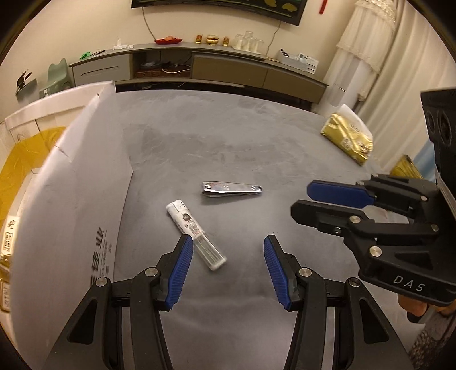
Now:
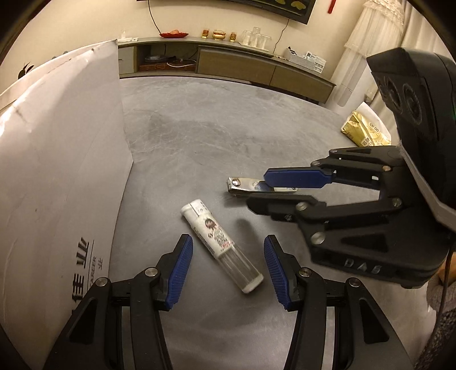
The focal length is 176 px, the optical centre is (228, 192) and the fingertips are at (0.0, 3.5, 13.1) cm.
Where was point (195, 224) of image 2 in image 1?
[176, 218]
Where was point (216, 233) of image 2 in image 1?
[191, 224]
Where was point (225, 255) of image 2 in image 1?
[197, 241]
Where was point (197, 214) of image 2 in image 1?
[177, 210]
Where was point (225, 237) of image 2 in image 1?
[197, 227]
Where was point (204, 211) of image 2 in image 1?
[183, 208]
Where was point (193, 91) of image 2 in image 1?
[180, 105]
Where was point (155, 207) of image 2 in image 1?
[147, 205]
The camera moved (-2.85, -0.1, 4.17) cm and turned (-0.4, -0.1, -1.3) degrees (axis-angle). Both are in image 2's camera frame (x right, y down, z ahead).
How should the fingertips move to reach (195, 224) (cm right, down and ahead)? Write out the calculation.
Match in image 1: (176, 218)
Lens distortion: too large to triangulate
Depth by eye ≈ 12.8 cm
Right of the camera = (x - centre x) · depth / focal length = (195 - 228) · 12.8 / 176 = -2.4 cm
Down from the camera = (y - centre y) · depth / focal length = (224 - 192) · 12.8 / 176 = 2.3 cm
Offset = (right, down, depth) - fingertips = (-2.4, 2.3, 12.8) - (0.0, 3.5, 13.1) = (-2.4, -1.2, -0.3) cm
Would closing now pinch that exact spot? maybe
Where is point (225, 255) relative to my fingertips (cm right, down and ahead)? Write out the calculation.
Match in image 1: (197, 241)
Lens distortion: small
With the camera's turn undone = (197, 241) rotated by (0.4, 0.1, 1.3) degrees = (196, 239)
Parallax in x = 196 - 225 = -29 px
Pixels from centre = 196 - 228 = -32 px
Depth = (focal length · move right - pixels from centre · move ahead) / parallax = (176 · (-2.85) - (-32) · 4.17) / (-29) = (-501.6 - (-133.44)) / (-29) = -368.16 / (-29) = 12.7 cm
Right of the camera ≈ -0.2 cm
Down from the camera ≈ 4.7 cm
Offset = (right, down, depth) - fingertips = (-0.2, 4.7, 12.7) - (0.0, 3.5, 13.1) = (-0.2, 1.2, -0.4) cm
Would closing now pinch that exact spot? maybe
